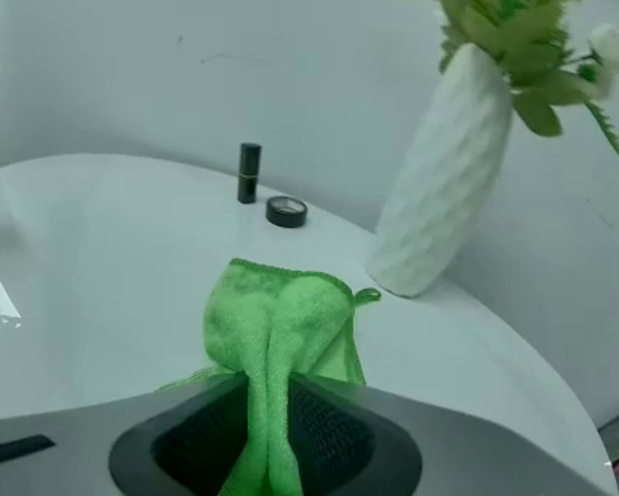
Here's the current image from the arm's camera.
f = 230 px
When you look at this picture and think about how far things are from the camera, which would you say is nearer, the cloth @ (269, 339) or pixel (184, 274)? Weighing the cloth @ (269, 339) against pixel (184, 274) for camera distance, the nearer is the cloth @ (269, 339).
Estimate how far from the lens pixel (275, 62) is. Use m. In camera coordinates, pixel (275, 62) has a depth of 0.268 metres.
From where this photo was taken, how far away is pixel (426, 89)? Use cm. Pixel (426, 89) appears at a camera distance of 24.1 centimetres.
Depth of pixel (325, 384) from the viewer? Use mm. From the viewpoint of this photo, pixel (325, 384) is 92 millimetres away.
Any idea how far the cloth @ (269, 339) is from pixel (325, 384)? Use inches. The straight-line distance between the cloth @ (269, 339) and pixel (325, 384) is 1.5 inches.
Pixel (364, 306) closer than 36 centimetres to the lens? Yes
